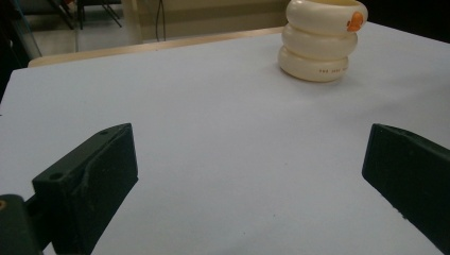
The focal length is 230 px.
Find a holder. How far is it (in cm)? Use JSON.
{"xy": [323, 44], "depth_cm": 29.4}
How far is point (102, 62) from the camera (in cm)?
35.4
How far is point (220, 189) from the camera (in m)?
0.183
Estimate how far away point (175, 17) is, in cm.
145.2
